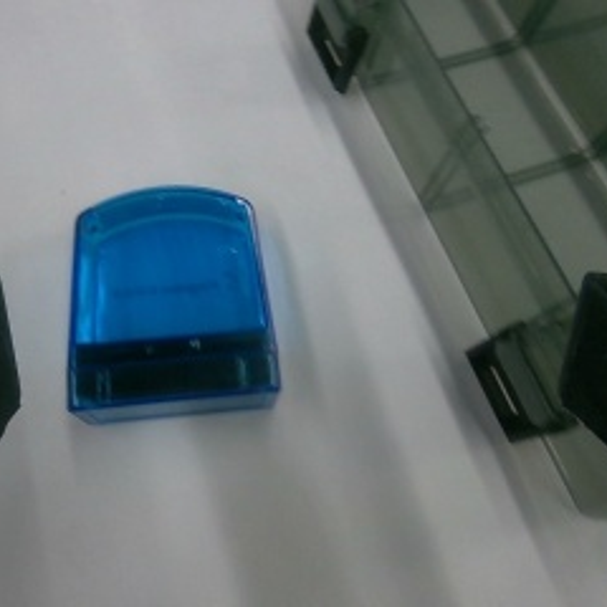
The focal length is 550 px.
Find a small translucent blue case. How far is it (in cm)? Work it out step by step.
Pixel: (170, 299)
Edges: (71, 309), (267, 292)
Apparent span = √((267 - 71)² + (309 - 292)²) = 197 px
Physical span ≈ 4.9 cm
Depth = focal length × physical span / apparent span = 550 × 4.9 / 197 = 13.7 cm
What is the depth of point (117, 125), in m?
0.18
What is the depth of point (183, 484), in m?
0.14
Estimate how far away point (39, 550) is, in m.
0.13
